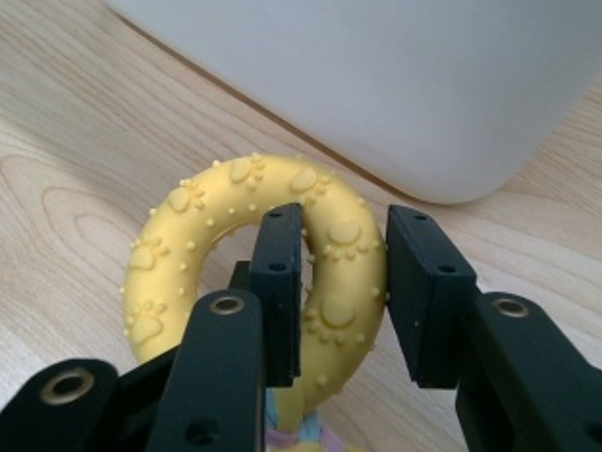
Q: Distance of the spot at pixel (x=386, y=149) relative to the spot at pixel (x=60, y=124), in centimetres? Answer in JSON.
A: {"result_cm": 15.3}
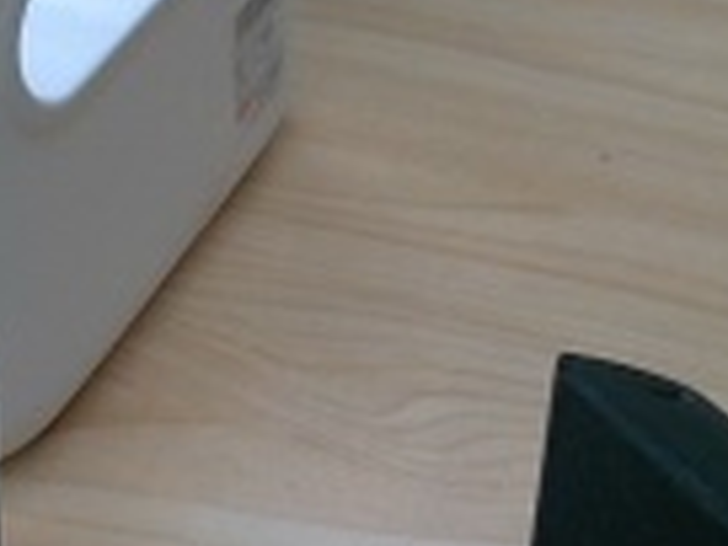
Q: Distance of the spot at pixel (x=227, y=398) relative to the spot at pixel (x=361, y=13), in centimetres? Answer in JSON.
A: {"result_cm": 15.5}
